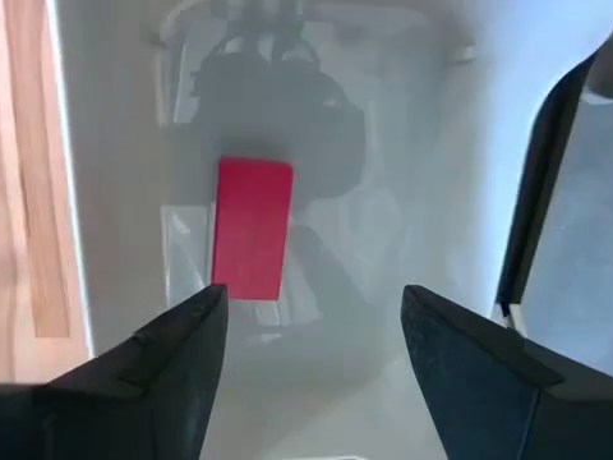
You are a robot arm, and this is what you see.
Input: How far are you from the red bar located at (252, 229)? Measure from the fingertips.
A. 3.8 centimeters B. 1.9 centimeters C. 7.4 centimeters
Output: C. 7.4 centimeters
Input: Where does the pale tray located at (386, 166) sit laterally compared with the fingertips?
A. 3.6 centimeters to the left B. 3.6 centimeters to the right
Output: B. 3.6 centimeters to the right
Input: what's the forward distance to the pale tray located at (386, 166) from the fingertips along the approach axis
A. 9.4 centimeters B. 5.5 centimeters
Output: A. 9.4 centimeters
